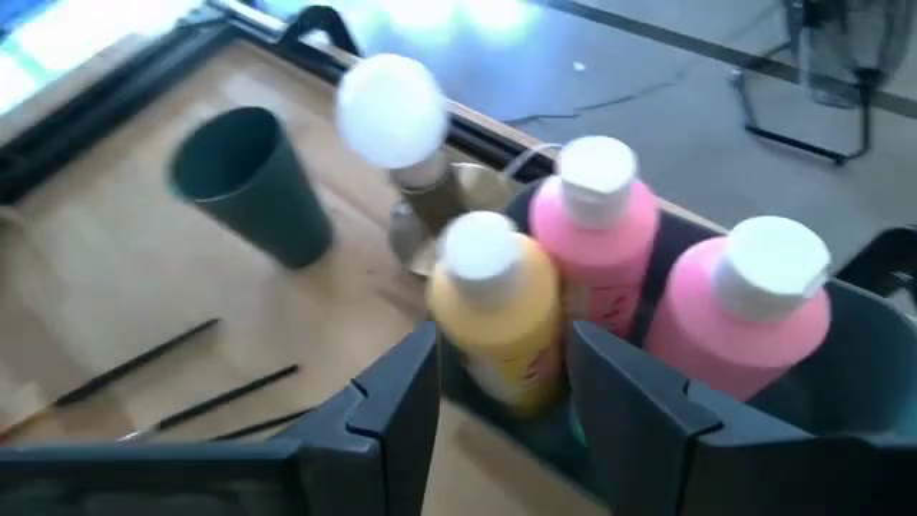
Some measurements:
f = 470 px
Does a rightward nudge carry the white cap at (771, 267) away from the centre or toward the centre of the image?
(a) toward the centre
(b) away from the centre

(b)

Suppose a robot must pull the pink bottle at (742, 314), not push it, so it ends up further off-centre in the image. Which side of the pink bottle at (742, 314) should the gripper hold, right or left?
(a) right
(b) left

(a)

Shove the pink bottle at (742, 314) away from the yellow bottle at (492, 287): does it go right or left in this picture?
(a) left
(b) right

(b)

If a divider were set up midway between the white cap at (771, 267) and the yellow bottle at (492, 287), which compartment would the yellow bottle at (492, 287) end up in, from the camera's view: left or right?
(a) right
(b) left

(b)

